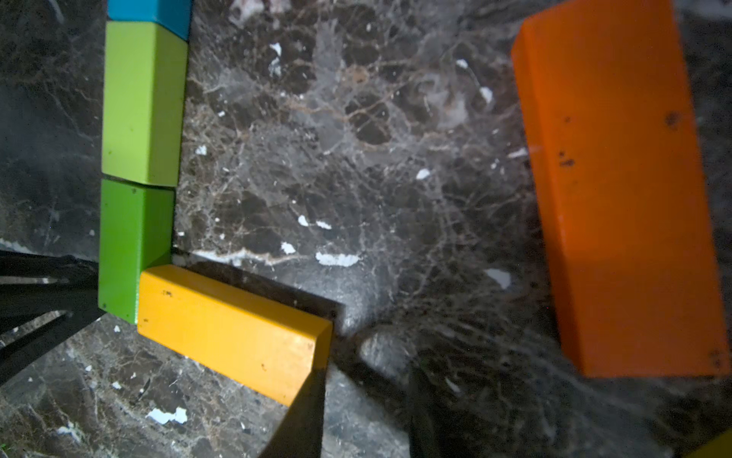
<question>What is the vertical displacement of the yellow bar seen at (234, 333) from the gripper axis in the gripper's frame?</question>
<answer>Up by 0.4 inches.</answer>
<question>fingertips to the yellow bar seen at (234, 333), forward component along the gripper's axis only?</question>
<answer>About 0.5 inches.</answer>
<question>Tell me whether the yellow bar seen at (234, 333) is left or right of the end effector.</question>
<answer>Left.</answer>
